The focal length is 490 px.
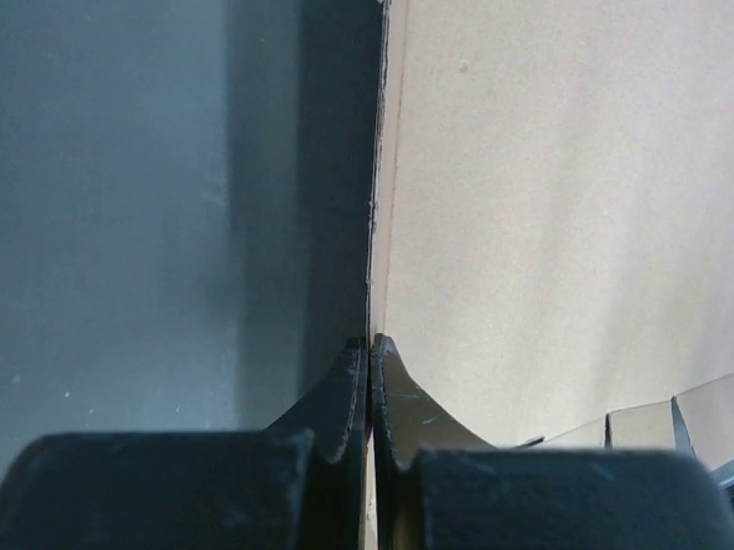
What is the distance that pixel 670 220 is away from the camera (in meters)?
0.28

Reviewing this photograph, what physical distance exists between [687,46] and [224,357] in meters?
0.26

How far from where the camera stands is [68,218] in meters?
0.13

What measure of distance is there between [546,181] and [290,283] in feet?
0.41

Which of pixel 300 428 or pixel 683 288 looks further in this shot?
pixel 683 288

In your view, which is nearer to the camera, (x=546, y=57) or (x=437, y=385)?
(x=546, y=57)

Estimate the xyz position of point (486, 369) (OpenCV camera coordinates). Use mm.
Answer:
(58, 46, 235)

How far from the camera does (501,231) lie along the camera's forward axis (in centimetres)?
21.2

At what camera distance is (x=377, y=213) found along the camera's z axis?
17.0 centimetres

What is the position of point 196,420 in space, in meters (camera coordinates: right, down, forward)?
(-0.058, 0.050, 0.164)

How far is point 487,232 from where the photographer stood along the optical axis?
0.683ft

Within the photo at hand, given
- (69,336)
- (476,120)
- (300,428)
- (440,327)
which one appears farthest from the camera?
(440,327)

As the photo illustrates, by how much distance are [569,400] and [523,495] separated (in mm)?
281

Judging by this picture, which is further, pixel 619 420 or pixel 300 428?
pixel 619 420

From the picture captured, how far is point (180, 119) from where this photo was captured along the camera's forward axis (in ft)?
0.45

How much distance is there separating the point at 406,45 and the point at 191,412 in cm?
14.3

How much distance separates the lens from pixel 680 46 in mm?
238

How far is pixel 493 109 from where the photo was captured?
0.623 feet

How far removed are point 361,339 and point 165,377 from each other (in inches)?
2.57

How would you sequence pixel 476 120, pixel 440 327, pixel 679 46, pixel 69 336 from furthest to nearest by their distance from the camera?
pixel 679 46 > pixel 440 327 > pixel 476 120 > pixel 69 336

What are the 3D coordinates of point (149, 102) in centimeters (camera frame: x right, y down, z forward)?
(-5.8, -4.6, 13.1)

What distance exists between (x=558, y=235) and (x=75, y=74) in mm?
201

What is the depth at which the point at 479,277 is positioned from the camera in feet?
0.70
